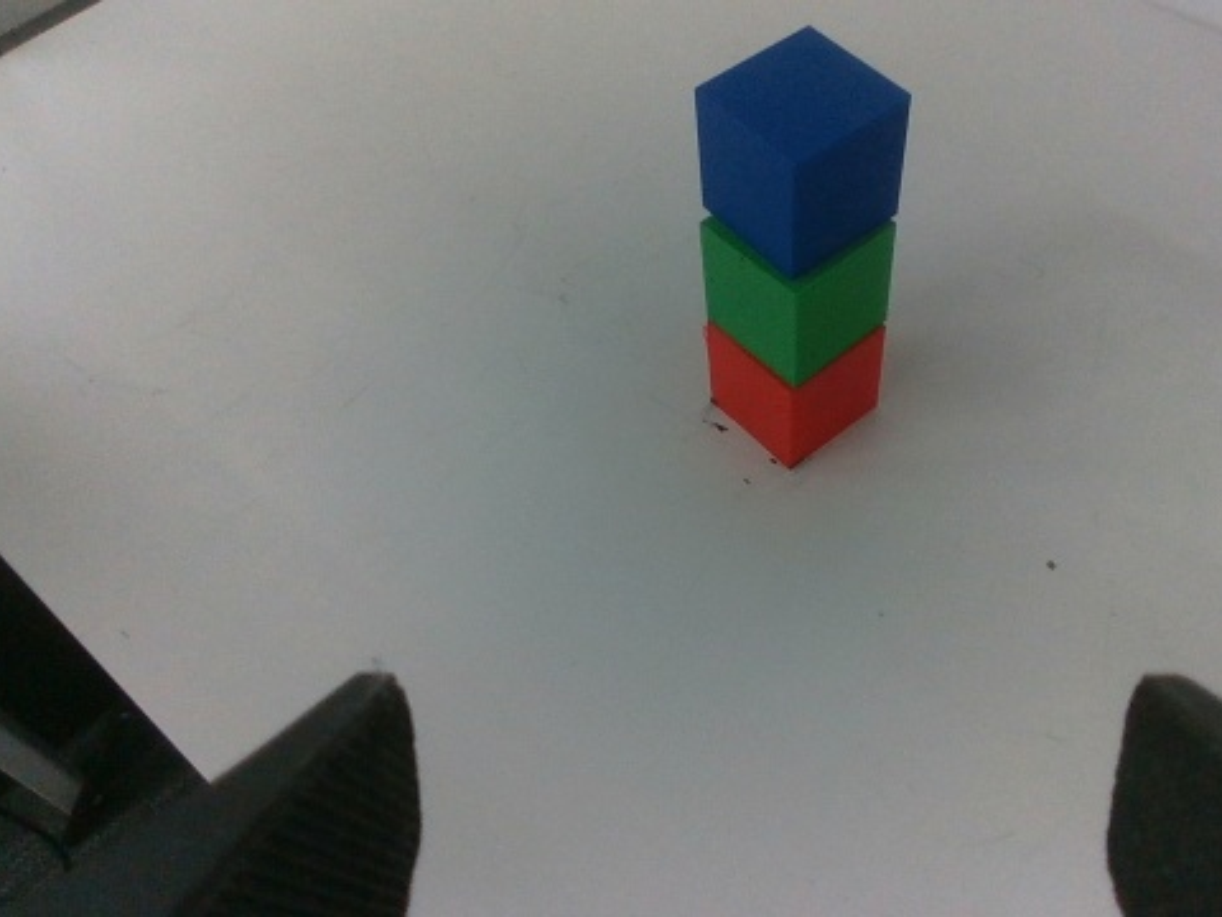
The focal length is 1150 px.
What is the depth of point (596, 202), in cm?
55.4
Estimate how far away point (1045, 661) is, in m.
0.414
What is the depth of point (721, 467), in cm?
46.8
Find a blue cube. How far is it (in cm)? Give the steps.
Position in the image: (798, 113)
Endpoints: (705, 206), (907, 92)
Size in pixels = √((907 − 705)² + (206 − 92)²) = 232 px
True size ≈ 7.8 cm
Distance = focal length × true size ÷ size in pixels = 1150 × 7.8 ÷ 232 = 38.7 cm
